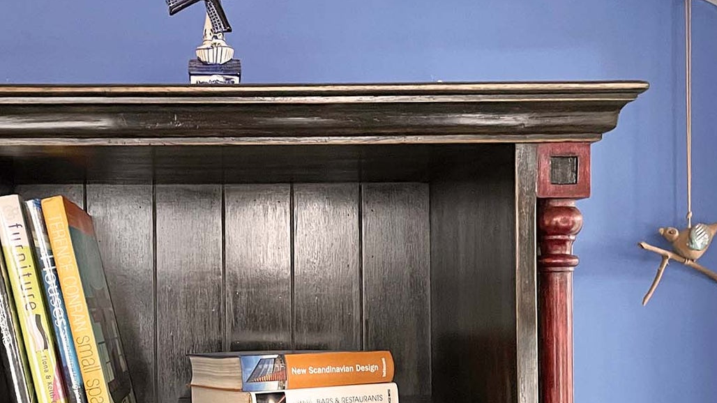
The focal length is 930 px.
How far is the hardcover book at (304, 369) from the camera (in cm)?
108.7
